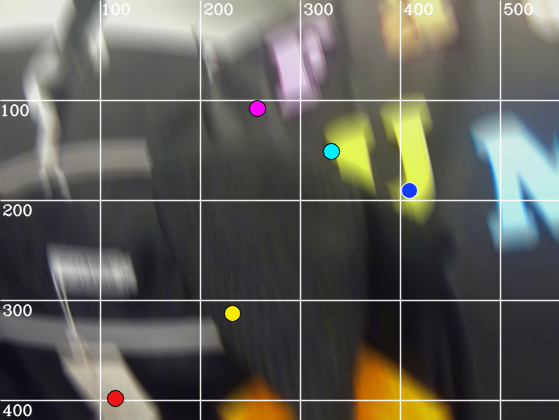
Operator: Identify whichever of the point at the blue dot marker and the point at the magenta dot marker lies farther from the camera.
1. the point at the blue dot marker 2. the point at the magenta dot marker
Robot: 2
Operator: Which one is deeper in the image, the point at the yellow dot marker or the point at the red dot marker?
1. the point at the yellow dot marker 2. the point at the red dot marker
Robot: 2
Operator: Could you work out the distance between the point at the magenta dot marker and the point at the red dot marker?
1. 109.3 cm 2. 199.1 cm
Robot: 1
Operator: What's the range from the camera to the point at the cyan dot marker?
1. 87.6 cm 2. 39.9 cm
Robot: 1
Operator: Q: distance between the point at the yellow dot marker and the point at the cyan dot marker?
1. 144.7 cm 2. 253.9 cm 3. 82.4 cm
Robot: 3
